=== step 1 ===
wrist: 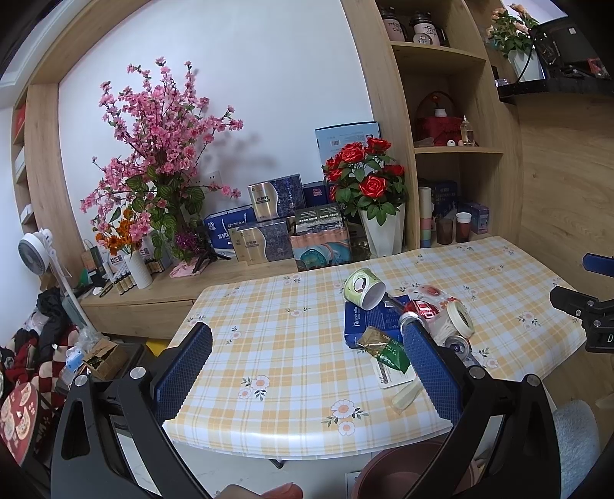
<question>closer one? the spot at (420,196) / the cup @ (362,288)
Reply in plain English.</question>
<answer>The cup @ (362,288).</answer>
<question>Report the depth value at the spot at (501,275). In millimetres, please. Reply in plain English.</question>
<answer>About 521 mm.</answer>
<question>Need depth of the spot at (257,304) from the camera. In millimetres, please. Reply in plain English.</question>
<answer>It's about 675 mm away.</answer>
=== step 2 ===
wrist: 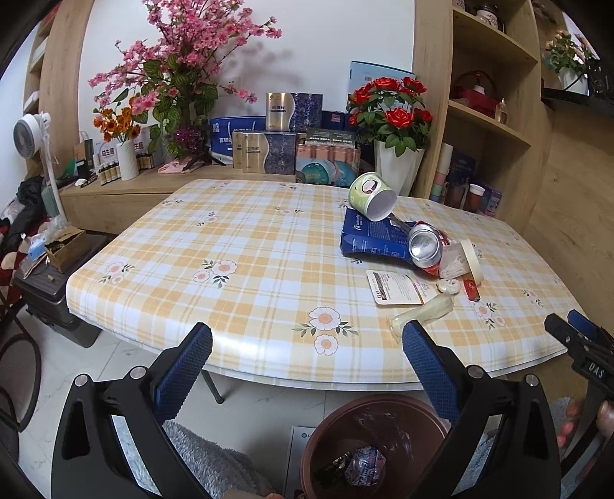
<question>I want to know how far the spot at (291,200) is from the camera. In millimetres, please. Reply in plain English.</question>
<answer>The spot at (291,200) sits about 589 mm away.</answer>
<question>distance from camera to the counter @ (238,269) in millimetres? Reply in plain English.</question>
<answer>Depth: 350 mm.</answer>
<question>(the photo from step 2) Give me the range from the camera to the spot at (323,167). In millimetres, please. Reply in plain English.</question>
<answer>It's 698 mm away.</answer>
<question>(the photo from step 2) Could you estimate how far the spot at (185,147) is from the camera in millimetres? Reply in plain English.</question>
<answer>901 mm.</answer>
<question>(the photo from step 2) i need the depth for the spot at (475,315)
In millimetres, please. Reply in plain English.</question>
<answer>293 mm from the camera.</answer>
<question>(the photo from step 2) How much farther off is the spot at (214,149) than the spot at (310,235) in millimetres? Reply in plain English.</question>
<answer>Roughly 505 mm farther from the camera.</answer>
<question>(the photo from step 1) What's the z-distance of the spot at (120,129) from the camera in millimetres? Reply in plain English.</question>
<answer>594 mm or so.</answer>
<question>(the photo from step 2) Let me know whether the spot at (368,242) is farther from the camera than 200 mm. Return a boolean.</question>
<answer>True</answer>
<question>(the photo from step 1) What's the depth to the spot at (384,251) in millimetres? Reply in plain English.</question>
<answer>It's roughly 814 mm from the lens.</answer>
